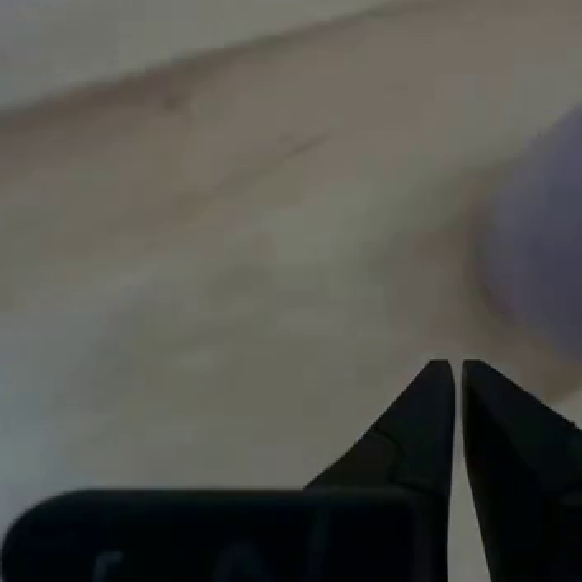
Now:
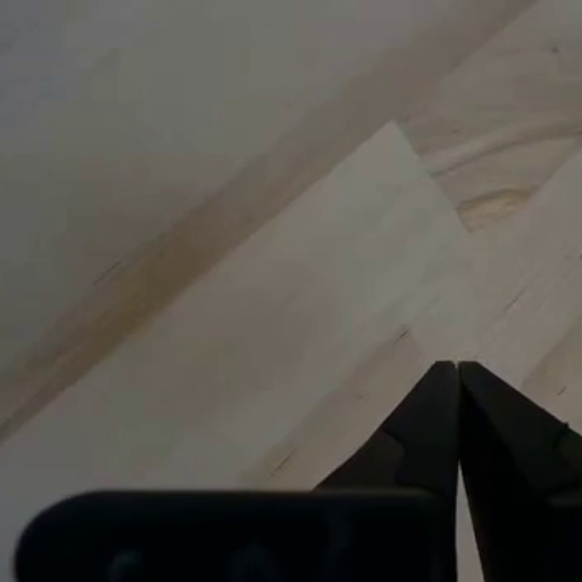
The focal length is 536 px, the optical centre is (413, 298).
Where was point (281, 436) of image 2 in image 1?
hidden
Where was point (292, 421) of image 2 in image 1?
out of view
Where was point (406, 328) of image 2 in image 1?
out of view
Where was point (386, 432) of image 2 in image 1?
on the gripper
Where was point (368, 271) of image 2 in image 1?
out of view
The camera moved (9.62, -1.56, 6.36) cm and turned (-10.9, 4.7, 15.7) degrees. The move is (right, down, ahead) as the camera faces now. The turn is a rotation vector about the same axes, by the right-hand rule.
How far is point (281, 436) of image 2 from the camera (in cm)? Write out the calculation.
Same point in image 1: hidden, so can't triangulate
Estimated depth ≈ 14.8 cm
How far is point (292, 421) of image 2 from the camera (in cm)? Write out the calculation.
Same point in image 1: out of view, so can't triangulate
Estimated depth ≈ 14.9 cm
